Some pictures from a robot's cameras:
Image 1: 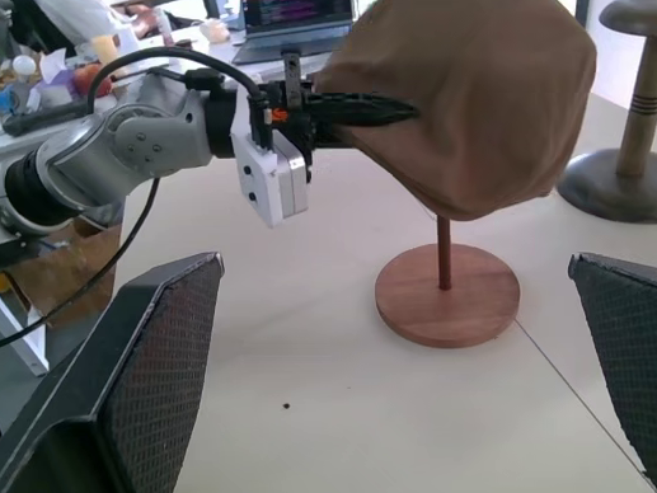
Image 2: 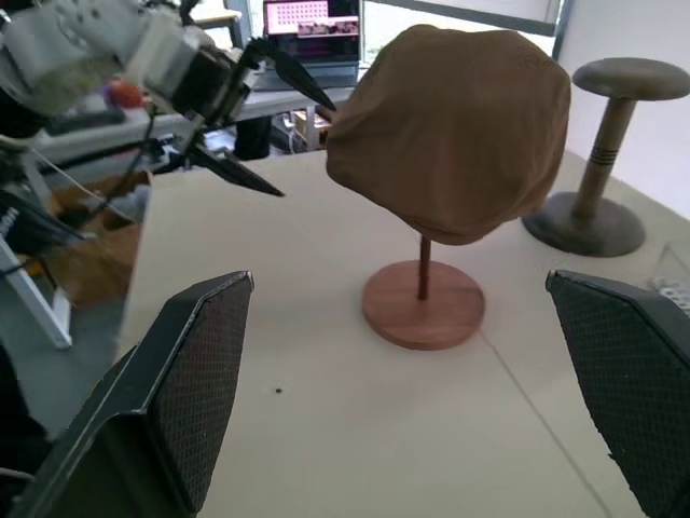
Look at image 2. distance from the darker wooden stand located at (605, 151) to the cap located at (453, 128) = 0.339m
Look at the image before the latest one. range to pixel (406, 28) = 0.359m
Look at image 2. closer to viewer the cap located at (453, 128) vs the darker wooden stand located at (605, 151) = The cap
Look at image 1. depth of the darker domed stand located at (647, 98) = 0.544m
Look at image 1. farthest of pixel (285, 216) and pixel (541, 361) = Pixel (541, 361)
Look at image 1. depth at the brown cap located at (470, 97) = 0.338m
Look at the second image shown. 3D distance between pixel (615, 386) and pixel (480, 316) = 0.398m
